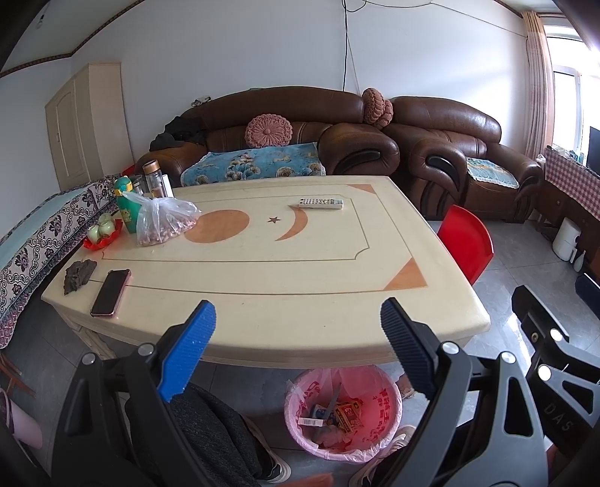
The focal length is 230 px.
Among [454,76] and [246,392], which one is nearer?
[246,392]

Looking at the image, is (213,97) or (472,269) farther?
(213,97)

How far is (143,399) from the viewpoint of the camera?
0.05 metres

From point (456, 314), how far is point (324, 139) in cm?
137.8

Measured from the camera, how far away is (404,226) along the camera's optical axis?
62.2 centimetres

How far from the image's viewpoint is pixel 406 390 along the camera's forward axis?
55.4 centimetres

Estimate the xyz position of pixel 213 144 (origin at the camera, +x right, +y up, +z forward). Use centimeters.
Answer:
(-76.0, 85.1, 179.3)

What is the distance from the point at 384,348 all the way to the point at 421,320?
0.09 m

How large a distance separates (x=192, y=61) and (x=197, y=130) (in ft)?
2.90

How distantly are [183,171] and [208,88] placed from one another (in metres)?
1.08

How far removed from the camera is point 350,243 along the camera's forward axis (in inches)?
22.43

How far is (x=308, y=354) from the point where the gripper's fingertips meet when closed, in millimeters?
262

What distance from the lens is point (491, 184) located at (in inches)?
48.66

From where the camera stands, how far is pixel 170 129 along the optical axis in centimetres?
162.8

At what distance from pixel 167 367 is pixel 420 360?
0.10 m

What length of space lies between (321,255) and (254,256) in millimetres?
159

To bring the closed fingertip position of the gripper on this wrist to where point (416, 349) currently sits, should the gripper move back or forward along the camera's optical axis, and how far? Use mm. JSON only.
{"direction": "back", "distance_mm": 49}

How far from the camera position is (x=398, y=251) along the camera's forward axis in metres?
0.53

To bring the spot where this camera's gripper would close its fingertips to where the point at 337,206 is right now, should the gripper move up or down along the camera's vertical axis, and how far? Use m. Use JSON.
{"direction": "up", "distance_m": 0.144}

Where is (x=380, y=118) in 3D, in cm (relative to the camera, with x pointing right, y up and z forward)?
(70.2, 106.8, 172.0)

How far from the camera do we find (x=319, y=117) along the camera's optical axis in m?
1.74

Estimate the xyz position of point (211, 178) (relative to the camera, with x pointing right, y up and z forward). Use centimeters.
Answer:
(-58.3, 41.5, 139.9)

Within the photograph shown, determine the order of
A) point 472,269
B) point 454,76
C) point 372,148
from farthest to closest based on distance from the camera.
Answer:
1. point 454,76
2. point 372,148
3. point 472,269

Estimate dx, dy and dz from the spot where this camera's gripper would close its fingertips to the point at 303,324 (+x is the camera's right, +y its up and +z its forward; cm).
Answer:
(0.7, -11.0, 25.2)

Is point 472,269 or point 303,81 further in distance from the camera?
point 303,81

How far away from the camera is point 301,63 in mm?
1682

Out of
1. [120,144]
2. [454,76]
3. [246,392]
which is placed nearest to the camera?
[246,392]
